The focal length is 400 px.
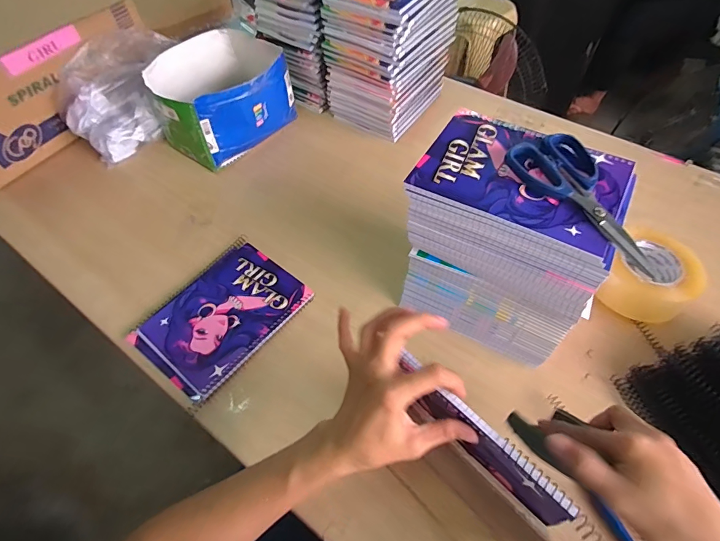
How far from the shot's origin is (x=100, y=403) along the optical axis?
5.460 ft

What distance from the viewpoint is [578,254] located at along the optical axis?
1.161ft

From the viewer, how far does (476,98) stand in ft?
2.767

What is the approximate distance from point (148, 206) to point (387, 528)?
61.8cm

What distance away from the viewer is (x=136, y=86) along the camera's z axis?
0.777 m

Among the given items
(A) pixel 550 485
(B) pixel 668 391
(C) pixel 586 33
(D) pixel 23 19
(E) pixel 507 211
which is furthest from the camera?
(C) pixel 586 33

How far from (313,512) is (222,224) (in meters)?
0.466

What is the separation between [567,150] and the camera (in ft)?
1.364

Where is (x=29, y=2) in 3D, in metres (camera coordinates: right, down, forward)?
(-0.548, -0.444, 0.655)

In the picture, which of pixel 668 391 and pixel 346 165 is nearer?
pixel 668 391

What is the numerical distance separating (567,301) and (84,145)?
93.9 cm

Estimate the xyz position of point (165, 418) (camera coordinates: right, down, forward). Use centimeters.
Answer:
(-80.4, 61.1, 163.3)

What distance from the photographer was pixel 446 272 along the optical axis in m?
0.481

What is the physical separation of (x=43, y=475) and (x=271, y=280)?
5.519 feet

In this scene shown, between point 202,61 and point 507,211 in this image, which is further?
point 202,61

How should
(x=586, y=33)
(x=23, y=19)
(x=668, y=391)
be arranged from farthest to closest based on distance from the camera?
(x=586, y=33) → (x=23, y=19) → (x=668, y=391)

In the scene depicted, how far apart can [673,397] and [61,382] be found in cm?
208.9

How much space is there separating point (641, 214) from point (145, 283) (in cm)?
86.5

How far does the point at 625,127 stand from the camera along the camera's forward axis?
2.379 metres

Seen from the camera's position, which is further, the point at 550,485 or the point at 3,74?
the point at 3,74

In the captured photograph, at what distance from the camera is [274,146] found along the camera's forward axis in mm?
788

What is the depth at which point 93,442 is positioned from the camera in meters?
1.607

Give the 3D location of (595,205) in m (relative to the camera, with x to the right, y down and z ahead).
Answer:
(0.219, -0.061, 0.368)
